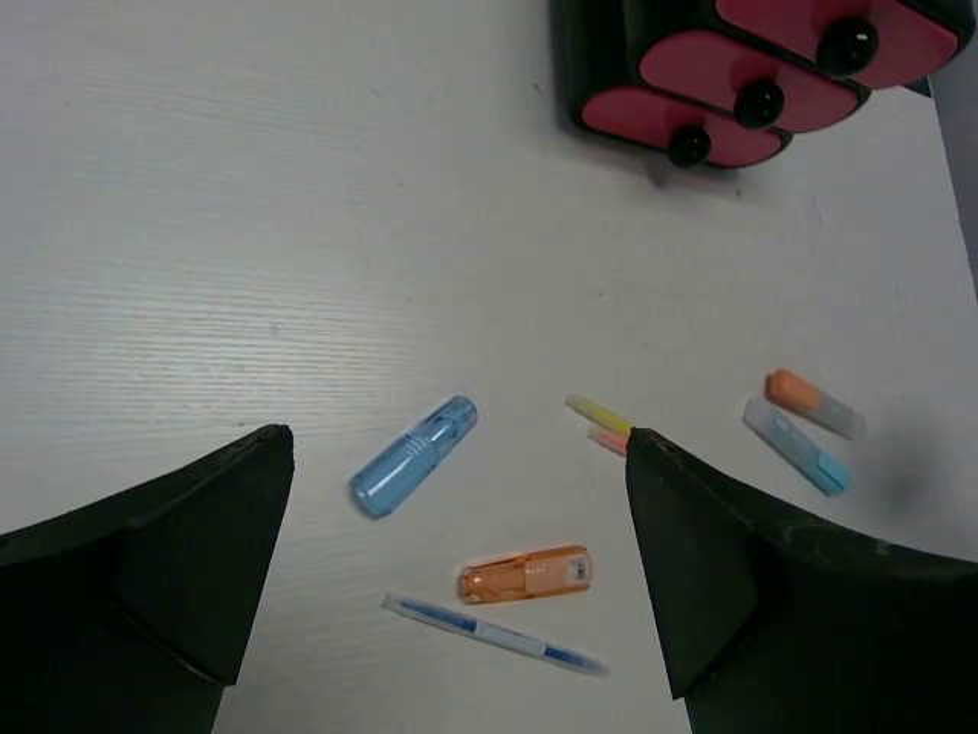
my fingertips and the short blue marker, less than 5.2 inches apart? no
